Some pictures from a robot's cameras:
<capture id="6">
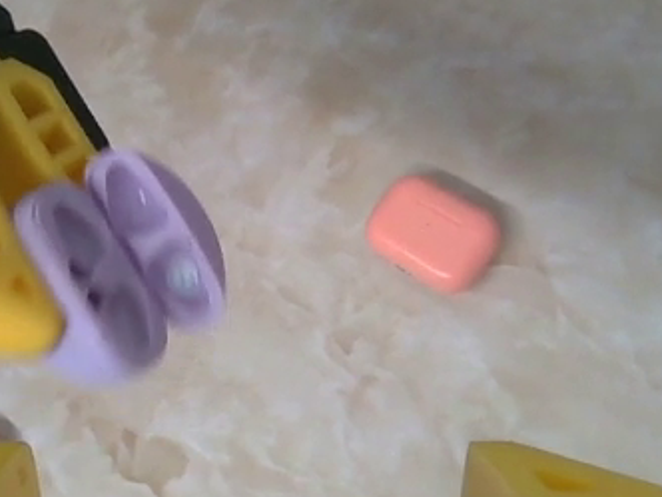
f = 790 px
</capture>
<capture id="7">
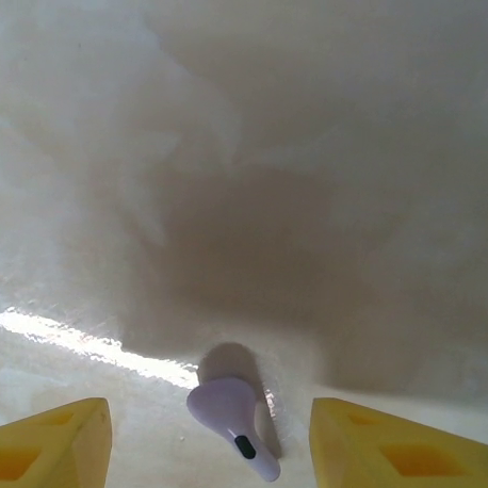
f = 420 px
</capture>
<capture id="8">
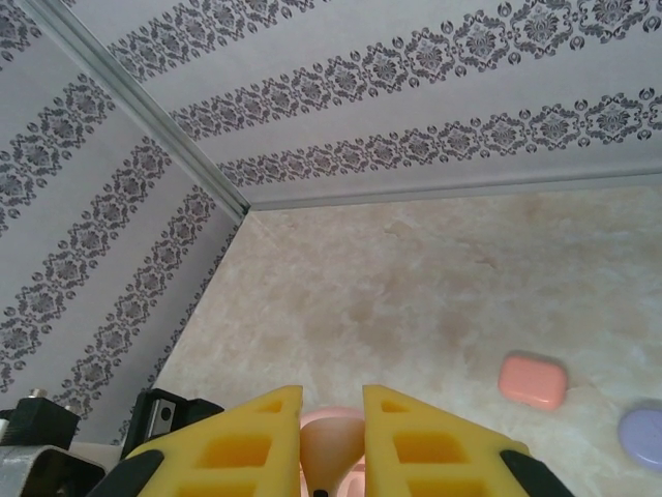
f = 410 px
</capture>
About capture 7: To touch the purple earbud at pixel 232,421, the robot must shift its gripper 5 millimetres to the right, 2 millimetres down and 1 millimetre forward.
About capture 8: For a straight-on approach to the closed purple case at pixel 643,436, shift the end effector 257 millimetres to the right and 207 millimetres down.
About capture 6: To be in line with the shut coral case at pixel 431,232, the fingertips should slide 87 millimetres to the right.
